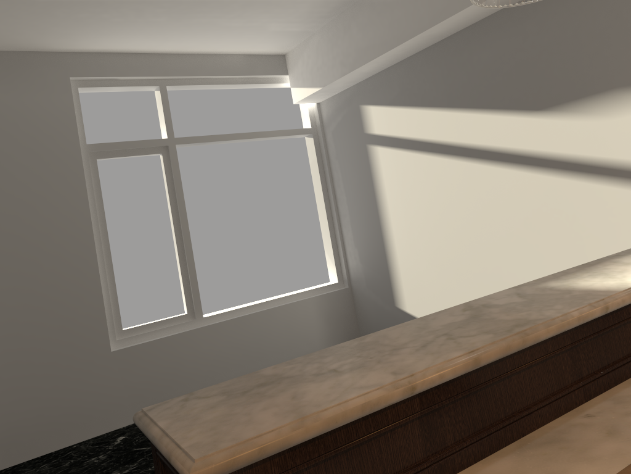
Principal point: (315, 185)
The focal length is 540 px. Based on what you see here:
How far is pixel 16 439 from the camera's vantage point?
3846mm

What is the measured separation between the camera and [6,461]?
3.80m

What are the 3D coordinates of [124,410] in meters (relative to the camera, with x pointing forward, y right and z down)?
(4.25, -1.50, 1.75)

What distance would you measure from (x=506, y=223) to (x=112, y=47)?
3.37 metres

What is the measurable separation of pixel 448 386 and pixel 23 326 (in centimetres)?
390

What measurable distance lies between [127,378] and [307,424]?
4000mm

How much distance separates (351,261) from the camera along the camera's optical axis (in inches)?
215

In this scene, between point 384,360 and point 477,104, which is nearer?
point 384,360

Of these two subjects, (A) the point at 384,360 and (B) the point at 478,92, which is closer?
(A) the point at 384,360

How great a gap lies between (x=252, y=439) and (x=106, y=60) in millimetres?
4377

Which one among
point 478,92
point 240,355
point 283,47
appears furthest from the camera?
point 283,47

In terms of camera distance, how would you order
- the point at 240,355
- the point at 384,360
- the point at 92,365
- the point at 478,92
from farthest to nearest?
the point at 240,355, the point at 92,365, the point at 478,92, the point at 384,360

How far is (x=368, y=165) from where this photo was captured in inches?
198

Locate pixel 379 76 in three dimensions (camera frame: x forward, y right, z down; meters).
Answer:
(4.73, 0.56, -0.95)

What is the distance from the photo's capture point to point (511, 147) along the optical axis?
365 cm

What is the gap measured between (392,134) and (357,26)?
0.95 m

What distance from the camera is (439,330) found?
113 centimetres

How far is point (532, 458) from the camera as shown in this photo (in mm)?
917

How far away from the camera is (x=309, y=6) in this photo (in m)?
4.31

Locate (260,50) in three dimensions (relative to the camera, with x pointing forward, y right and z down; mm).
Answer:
(5196, -527, -1289)

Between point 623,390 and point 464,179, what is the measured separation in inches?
118

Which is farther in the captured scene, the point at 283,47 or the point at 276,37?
the point at 283,47

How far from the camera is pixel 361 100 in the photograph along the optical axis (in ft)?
16.4
